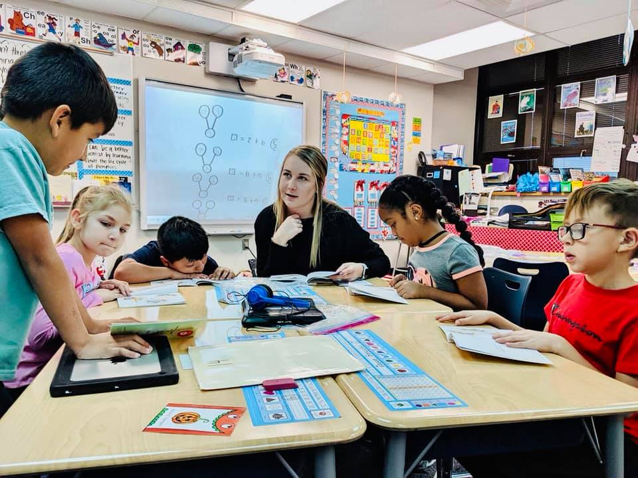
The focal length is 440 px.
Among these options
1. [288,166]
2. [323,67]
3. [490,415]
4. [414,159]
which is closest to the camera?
[490,415]

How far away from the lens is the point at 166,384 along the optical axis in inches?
30.7

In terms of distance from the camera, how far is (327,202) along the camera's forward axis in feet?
7.12

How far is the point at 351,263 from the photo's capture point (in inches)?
73.5

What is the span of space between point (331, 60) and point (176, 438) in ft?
13.7

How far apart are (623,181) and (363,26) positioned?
2926 mm

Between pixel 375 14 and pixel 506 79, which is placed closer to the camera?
pixel 375 14

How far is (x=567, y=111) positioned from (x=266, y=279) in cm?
453

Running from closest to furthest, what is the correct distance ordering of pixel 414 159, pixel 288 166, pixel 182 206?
pixel 288 166, pixel 182 206, pixel 414 159

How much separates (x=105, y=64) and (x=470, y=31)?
9.59 ft

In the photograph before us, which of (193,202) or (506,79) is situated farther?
(506,79)

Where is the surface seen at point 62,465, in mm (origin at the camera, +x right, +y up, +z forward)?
(-314, -277, 540)

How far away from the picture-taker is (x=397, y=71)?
459cm

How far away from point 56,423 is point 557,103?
5.58 metres

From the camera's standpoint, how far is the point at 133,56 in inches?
131

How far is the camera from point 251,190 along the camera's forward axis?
3922 mm

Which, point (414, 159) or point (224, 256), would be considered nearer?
point (224, 256)

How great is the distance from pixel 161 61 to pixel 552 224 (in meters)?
3.18

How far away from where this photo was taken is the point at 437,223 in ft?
5.91

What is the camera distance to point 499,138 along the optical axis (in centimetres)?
552

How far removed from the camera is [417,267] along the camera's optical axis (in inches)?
72.7

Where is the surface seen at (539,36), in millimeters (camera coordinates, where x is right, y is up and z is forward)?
(1893, 1745, 3791)

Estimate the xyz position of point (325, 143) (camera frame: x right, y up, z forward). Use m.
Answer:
(0.06, 0.94, 4.34)
